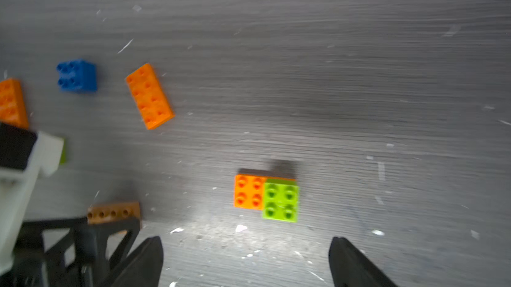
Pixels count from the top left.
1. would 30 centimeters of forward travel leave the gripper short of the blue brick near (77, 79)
No.
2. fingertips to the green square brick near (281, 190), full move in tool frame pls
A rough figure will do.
Right by 3 centimeters, down by 4 centimeters, forward by 8 centimeters.
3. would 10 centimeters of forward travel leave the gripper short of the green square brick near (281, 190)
No.
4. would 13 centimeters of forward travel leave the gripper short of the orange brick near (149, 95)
Yes.
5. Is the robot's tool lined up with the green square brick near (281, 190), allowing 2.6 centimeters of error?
No.
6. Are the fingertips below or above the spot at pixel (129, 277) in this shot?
Above.
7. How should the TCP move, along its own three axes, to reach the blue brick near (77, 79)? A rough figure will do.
Left by 21 centimeters, up by 3 centimeters, forward by 17 centimeters.
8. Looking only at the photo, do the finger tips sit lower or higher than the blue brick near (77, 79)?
Lower.
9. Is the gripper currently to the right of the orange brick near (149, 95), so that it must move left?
Yes.
